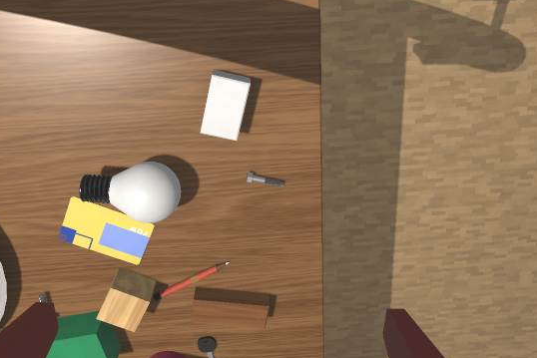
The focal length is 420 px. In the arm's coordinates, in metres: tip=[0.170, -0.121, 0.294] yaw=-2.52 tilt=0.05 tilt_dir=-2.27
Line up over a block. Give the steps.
Block: at (225, 105)
Going straight down, the gripper lands at: (233, 95)
Offset right in the image ≈ -0.007 m
Offset up in the image ≈ -0.008 m
Image right, in the arm's axes = (cos(yaw), sin(yaw)) = (cos(-2.52), sin(-2.52)) = (-0.813, -0.582)
Image up, in the arm's axes = (-sin(yaw), cos(yaw)) = (0.582, -0.813)
Move = offset right * image right + offset up * image up = -0.007 * (-0.813, -0.582) + (-0.008) * (0.582, -0.813) = (0.001, 0.011) m
New position = tip + move = (0.170, -0.121) + (0.001, 0.011) = (0.171, -0.110) m
Distance to move = sqrt(0.001^2 + 0.011^2) = 0.011 m
Lined up to begin with (within 0.02 m)? 0.011 < 0.02, so yes
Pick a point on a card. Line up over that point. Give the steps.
Card: at (105, 230)
Going straight down, the gripper lands at: (233, 95)
Offset right in the image ≈ -0.132 m
Offset up in the image ≈ -0.149 m
Image right, in the arm's axes = (cos(yaw), sin(yaw)) = (cos(-2.52), sin(-2.52)) = (-0.813, -0.582)
Image up, in the arm's axes = (-sin(yaw), cos(yaw)) = (0.582, -0.813)
Move = offset right * image right + offset up * image up = -0.132 * (-0.813, -0.582) + (-0.149) * (0.582, -0.813) = (0.021, 0.198) m
New position = tip + move = (0.170, -0.121) + (0.021, 0.198) = (0.191, 0.077) m
Distance to move = sqrt(0.021^2 + 0.198^2) = 0.199 m
Lined up to begin with (within 0.02 m)? 0.199 >= 0.02, so no
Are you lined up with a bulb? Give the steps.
Bulb: at (136, 190)
Going straight down, the gripper lands at: (233, 95)
Offset right in the image ≈ -0.083 m
Offset up in the image ≈ -0.077 m
Image right, in the arm's axes = (cos(yaw), sin(yaw)) = (cos(-2.52), sin(-2.52)) = (-0.813, -0.582)
Image up, in the arm's axes = (-sin(yaw), cos(yaw)) = (0.582, -0.813)
Move = offset right * image right + offset up * image up = -0.083 * (-0.813, -0.582) + (-0.077) * (0.582, -0.813) = (0.023, 0.111) m
New position = tip + move = (0.170, -0.121) + (0.023, 0.111) = (0.193, -0.010) m
Distance to move = sqrt(0.023^2 + 0.111^2) = 0.113 m
Lined up (within 0.02 m)? 0.113 >= 0.02, so no
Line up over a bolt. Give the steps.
Bolt: at (263, 179)
Going straight down, the gripper lands at: (233, 95)
Offset right in the image ≈ 0.028 m
Offset up in the image ≈ -0.089 m
Image right, in the arm's axes = (cos(yaw), sin(yaw)) = (cos(-2.52), sin(-2.52)) = (-0.813, -0.582)
Image up, in the arm's axes = (-sin(yaw), cos(yaw)) = (0.582, -0.813)
Move = offset right * image right + offset up * image up = 0.028 * (-0.813, -0.582) + (-0.089) * (0.582, -0.813) = (-0.075, 0.056) m
New position = tip + move = (0.170, -0.121) + (-0.075, 0.056) = (0.095, -0.065) m
Distance to move = sqrt((-0.075)^2 + 0.056^2) = 0.094 m
Lined up to begin with (within 0.02 m)? 0.094 >= 0.02, so no
